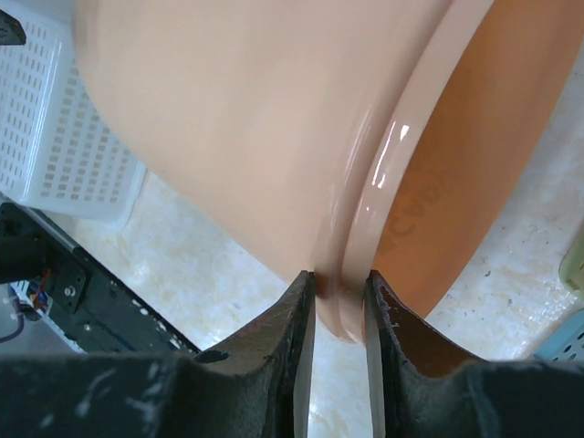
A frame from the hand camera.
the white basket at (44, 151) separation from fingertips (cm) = 41.3
